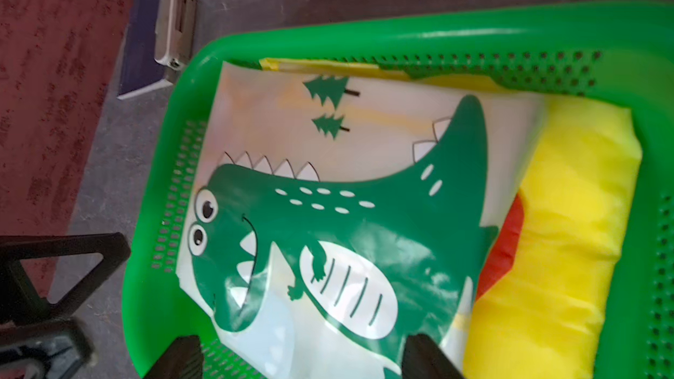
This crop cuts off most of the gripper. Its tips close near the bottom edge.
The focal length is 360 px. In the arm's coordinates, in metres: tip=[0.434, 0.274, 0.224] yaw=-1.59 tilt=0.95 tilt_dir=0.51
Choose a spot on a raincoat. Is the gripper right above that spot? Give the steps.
Raincoat: pixel (345, 226)
Where the gripper would land: (433, 319)
Offset right in the picture ≈ -0.047 m
Offset up in the picture ≈ 0.048 m
Picture right, in the arm's axes = (cos(yaw), sin(yaw)) = (cos(-1.59), sin(-1.59)) = (-0.019, -1.000)
Picture up, in the arm's axes = (-sin(yaw), cos(yaw)) = (1.000, -0.019)
Move = offset right × picture right + offset up × picture up = -0.047 × (-0.019, -1.000) + 0.048 × (1.000, -0.019) = (0.049, 0.046) m
Goal = tip + move = (0.434, 0.274) + (0.049, 0.046) = (0.483, 0.320) m
Distance to move = √(0.049² + 0.046²) = 0.067 m
Lined up (within 0.02 m)? 0.067 ≥ 0.02, so no
